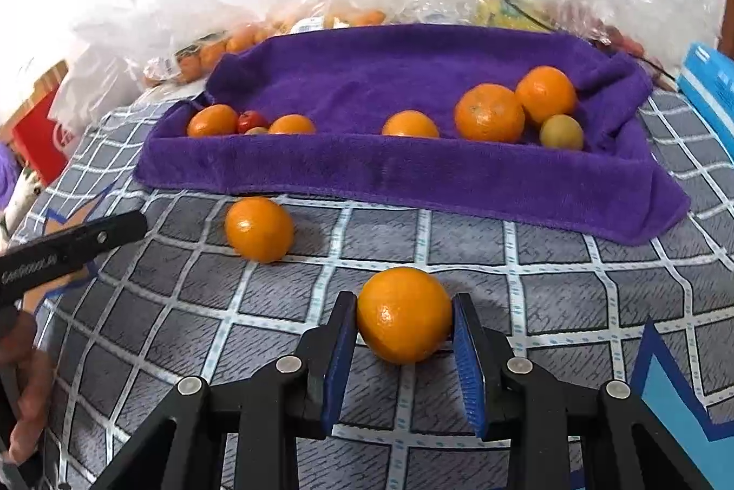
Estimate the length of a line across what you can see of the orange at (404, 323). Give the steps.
Real size: about 3.4 cm
Opposite edges: (404, 266), (404, 364)
Apparent size = 364 - 266 = 98 px
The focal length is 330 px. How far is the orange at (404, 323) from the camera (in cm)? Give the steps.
Depth = focal length * real size / apparent size = 330 * 3.4 / 98 = 11.4 cm
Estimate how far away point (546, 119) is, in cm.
19.0
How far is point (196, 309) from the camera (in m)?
0.138
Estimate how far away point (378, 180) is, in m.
0.168
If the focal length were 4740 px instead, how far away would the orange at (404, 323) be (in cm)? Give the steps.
Depth = focal length * real size / apparent size = 4740 * 3.4 / 98 = 164.4 cm
